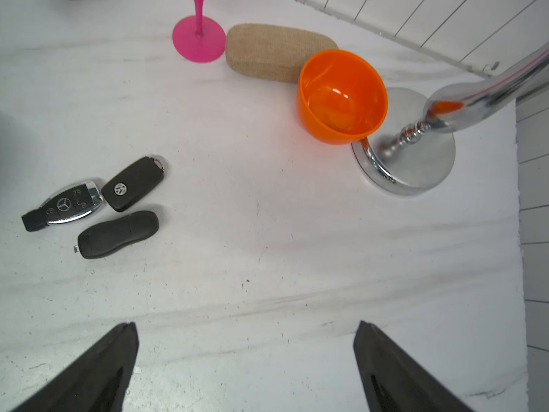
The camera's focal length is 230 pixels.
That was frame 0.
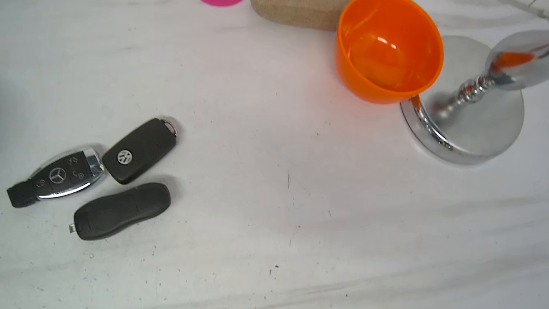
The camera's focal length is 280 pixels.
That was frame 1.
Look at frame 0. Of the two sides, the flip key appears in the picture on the left.
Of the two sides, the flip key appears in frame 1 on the left.
